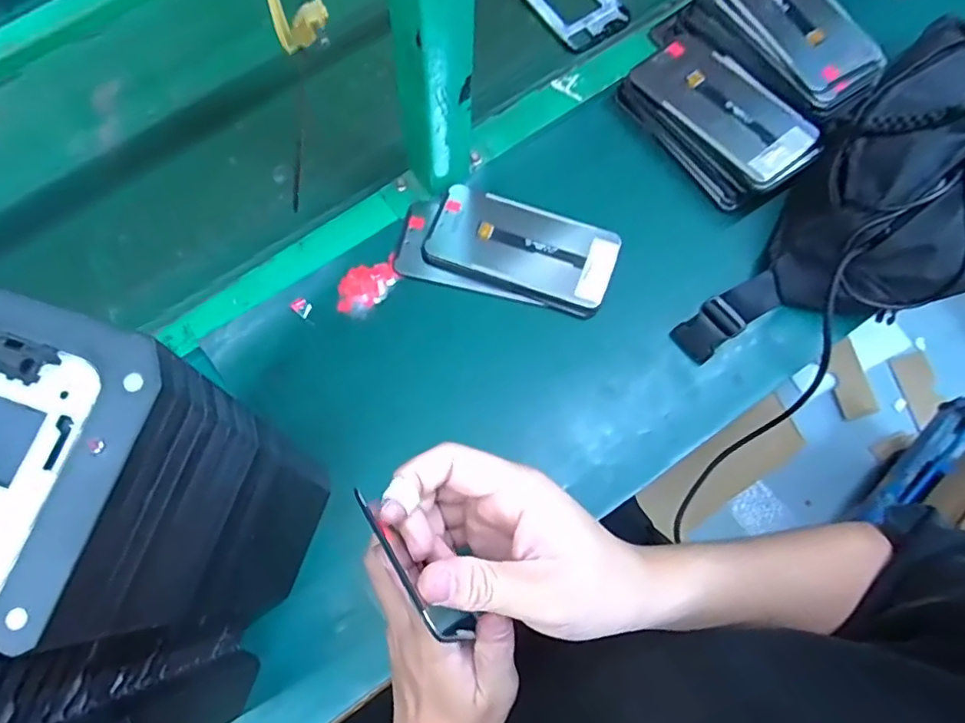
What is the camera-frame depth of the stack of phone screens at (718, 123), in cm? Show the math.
Edge pixels: (657, 52), (781, 185)
Real size across the line of sight: about 16.0 cm
Size in pixels = sqrt((781 - 657)^2 + (185 - 52)^2) = 182 px
Focal length: about 560 px
Depth = focal length * real size / size in pixels = 560 * 16.0 / 182 = 49.2 cm
